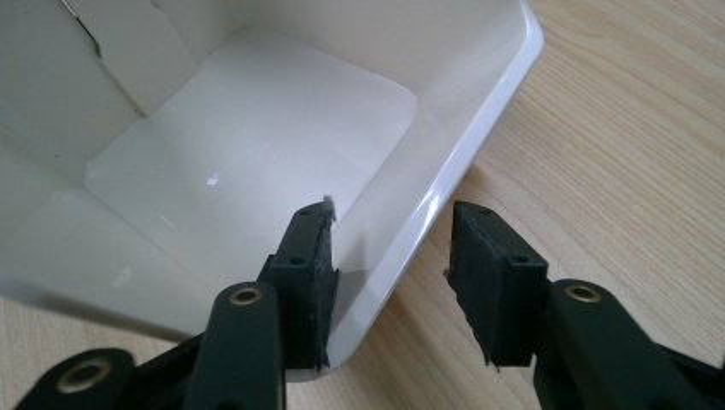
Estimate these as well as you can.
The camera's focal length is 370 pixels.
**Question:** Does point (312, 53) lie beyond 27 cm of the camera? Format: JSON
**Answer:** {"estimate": false}

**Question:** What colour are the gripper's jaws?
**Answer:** Black

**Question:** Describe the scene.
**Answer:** A glossy white container with sloping sides sits on a light wood-grain surface. Two dark gripper jaws reach in from the bottom of the view, one on each side of the container's rim.

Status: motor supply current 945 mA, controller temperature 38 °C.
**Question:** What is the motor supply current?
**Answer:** The motor supply current is 945 mA.

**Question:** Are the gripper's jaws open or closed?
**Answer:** Open

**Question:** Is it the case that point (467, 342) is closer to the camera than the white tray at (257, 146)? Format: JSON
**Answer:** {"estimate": true}

